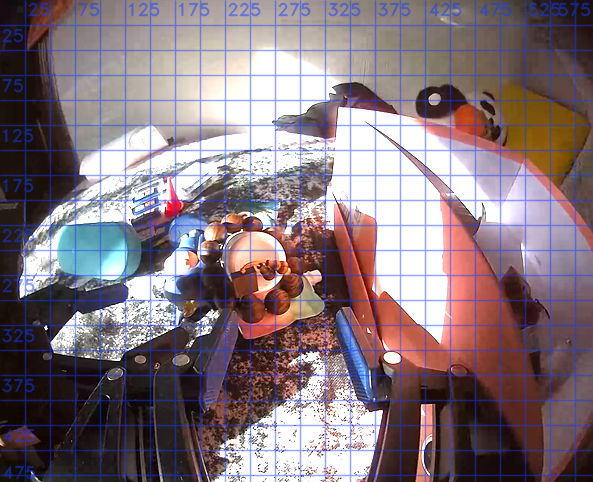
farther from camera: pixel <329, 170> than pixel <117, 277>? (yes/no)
Yes.
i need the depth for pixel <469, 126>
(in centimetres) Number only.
36.6
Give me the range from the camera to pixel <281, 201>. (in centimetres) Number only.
29.7
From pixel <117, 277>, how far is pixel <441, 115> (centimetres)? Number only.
65.5
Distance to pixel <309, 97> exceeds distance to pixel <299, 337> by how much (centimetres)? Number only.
36.6
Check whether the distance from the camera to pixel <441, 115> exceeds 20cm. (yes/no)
Yes.
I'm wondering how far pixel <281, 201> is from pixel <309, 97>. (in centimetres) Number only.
41.3
